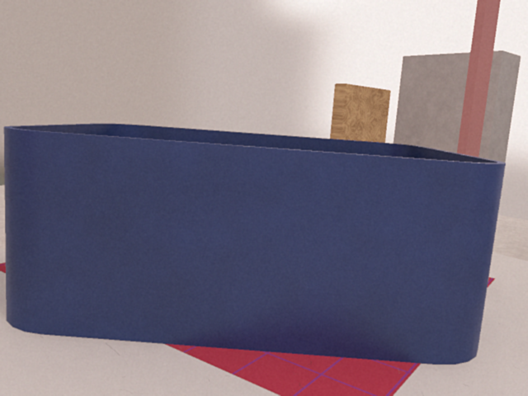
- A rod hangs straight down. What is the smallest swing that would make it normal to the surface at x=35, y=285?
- 90°.
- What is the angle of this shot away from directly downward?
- 81°.
